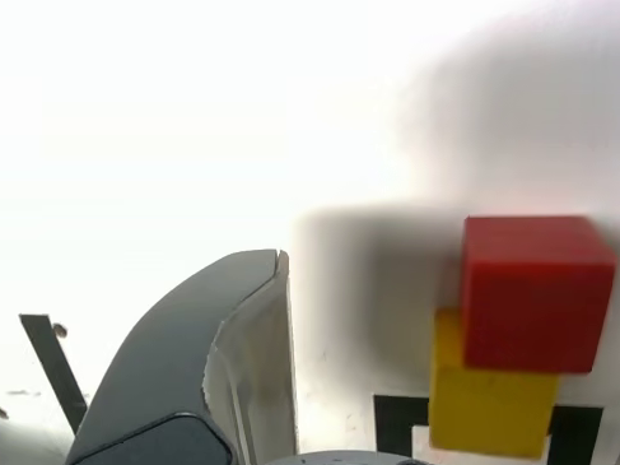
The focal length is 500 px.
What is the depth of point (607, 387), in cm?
20.5
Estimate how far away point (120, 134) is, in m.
0.203
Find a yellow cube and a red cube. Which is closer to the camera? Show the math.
Yellow cube: pixel (485, 412), depth: about 17.9 cm
Red cube: pixel (536, 274), depth: about 14.9 cm
Compare the depths: 14.9 < 17.9
Closer to the camera: red cube
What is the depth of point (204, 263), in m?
0.225
